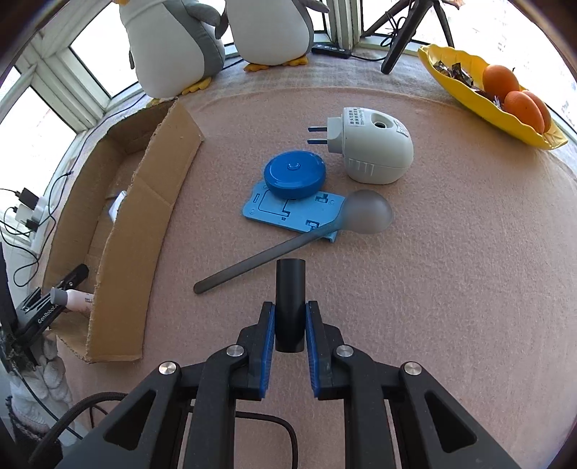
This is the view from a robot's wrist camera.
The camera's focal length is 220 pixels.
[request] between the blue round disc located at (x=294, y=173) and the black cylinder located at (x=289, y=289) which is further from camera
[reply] blue round disc
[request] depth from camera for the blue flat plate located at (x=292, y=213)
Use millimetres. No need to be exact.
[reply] 168
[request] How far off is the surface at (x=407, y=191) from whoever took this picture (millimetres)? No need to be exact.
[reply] 163
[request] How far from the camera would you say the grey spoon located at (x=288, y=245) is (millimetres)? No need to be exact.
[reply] 157
